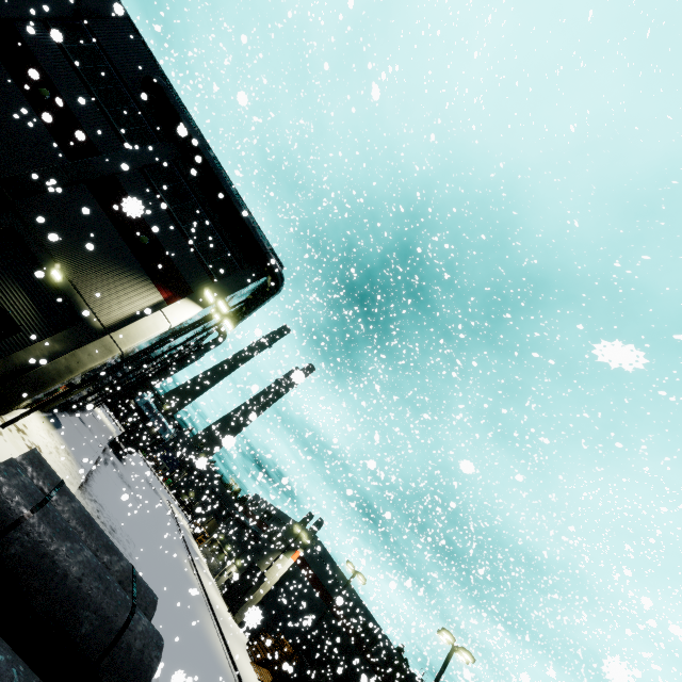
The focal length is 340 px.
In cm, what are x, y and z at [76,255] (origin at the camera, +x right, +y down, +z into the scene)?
(-1251, -405, 1611)

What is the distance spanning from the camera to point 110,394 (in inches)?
1656

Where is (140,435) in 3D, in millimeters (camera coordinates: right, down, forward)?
(-24023, 11279, 40781)

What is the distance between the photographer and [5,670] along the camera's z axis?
4.88 ft

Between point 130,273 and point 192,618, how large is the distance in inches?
828

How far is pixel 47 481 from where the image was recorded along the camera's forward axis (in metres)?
3.63

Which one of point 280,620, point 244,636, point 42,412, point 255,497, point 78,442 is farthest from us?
point 255,497

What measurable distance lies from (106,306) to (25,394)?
430 inches

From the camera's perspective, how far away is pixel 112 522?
19484mm

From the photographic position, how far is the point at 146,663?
305cm

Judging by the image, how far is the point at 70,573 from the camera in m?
2.89

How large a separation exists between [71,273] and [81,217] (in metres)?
2.84

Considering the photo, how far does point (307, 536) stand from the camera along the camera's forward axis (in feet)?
124

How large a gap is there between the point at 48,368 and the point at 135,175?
10.6 meters

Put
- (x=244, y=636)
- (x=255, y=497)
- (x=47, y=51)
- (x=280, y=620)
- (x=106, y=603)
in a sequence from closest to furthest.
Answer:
(x=106, y=603)
(x=47, y=51)
(x=244, y=636)
(x=280, y=620)
(x=255, y=497)

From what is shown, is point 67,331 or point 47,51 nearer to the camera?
point 67,331

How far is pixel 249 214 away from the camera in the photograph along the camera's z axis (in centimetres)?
2092

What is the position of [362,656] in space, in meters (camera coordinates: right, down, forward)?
(2.57, 37.12, 40.06)

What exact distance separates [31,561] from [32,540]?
147mm

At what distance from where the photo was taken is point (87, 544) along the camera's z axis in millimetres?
3652

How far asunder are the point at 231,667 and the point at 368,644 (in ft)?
88.0

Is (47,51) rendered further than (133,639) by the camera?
Yes

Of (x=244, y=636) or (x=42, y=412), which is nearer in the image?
(x=42, y=412)
